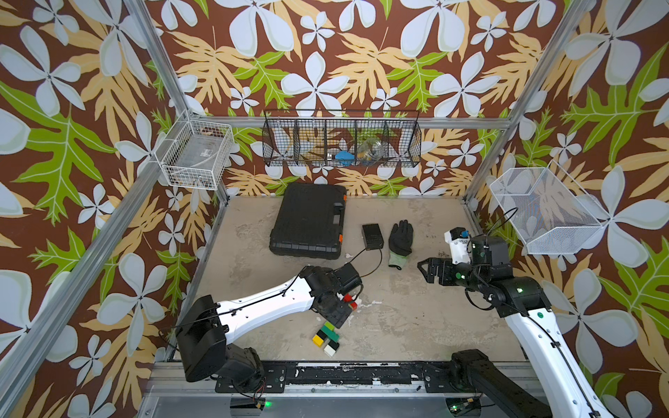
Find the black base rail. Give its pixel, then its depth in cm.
(241, 377), 61.6 cm
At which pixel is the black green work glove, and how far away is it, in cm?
(400, 240), 105.9 cm
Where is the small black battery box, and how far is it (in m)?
(373, 240), 1.013 m
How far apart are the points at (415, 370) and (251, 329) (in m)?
0.564
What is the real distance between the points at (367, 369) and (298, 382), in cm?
21.0
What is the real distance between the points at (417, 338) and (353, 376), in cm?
23.9
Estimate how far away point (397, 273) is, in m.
0.978
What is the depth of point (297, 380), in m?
0.761
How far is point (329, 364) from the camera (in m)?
0.787
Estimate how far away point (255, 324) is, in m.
0.470
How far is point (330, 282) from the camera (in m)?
0.561
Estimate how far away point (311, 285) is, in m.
0.536
